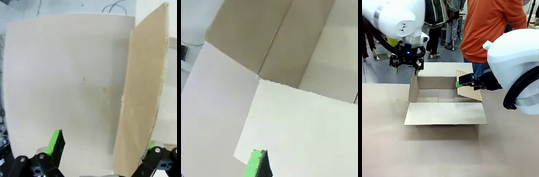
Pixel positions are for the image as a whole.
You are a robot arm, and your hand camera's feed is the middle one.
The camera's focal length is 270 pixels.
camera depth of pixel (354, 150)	28.3 cm
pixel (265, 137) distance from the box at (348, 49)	21.2 cm
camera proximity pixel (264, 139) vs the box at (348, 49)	Pixel (264, 139)
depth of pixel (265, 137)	38.1 cm
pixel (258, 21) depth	39.4 cm
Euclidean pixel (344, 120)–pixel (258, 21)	19.6 cm
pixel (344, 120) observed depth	30.4 cm
